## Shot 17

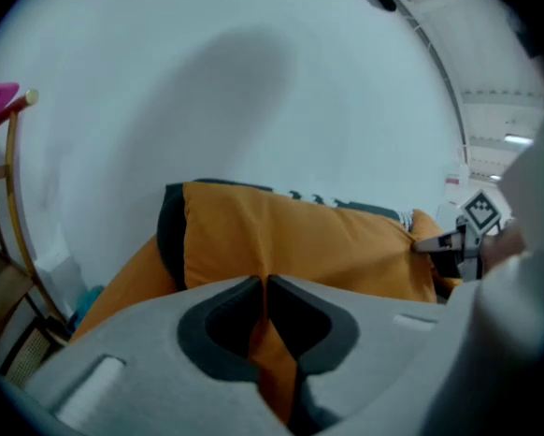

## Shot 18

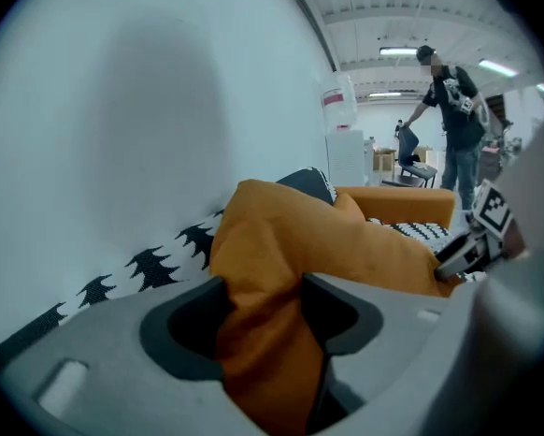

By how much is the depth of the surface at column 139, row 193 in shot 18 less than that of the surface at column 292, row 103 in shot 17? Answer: 6.3 inches
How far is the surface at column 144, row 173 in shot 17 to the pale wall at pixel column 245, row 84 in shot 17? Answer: 11.5 inches
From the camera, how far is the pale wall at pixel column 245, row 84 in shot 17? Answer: 9.1 inches
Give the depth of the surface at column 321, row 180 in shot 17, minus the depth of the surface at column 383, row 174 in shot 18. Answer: -105.0 inches
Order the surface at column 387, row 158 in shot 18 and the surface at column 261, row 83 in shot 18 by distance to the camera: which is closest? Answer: The surface at column 261, row 83 in shot 18
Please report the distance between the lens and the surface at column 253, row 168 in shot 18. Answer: 11.3 inches
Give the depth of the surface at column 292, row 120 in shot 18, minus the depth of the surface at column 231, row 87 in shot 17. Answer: 8.4 inches
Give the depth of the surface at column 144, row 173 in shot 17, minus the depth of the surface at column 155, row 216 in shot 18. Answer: 3.3 inches
